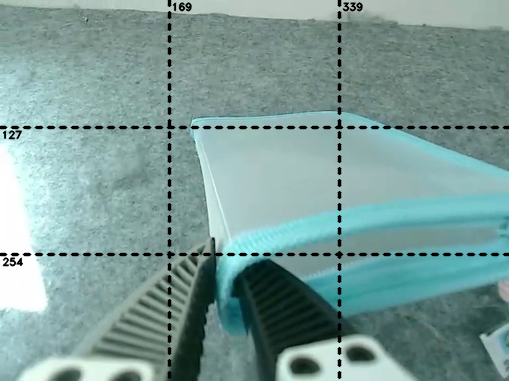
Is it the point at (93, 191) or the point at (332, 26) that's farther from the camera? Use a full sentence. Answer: Comparing the point at (332, 26) and the point at (93, 191), the more distant object is the point at (332, 26).
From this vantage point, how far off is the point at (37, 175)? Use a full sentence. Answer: The distance between the lens and the point at (37, 175) is 26.5 cm.
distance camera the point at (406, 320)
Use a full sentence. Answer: In this image, the depth of the point at (406, 320) is roughly 21.2 cm.
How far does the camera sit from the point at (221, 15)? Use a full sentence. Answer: The estimated depth of the point at (221, 15) from the camera is 39.9 cm.
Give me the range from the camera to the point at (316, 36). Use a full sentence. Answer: The z-distance from the camera to the point at (316, 36) is 37.9 cm.
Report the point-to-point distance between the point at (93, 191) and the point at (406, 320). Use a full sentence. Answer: The distance separating the point at (93, 191) and the point at (406, 320) is roughly 22.3 cm.
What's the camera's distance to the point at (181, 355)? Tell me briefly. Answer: The point at (181, 355) sits 8.2 cm from the camera.
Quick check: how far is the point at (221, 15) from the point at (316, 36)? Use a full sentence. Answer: distance from the point at (221, 15) to the point at (316, 36) is roughly 10.7 cm
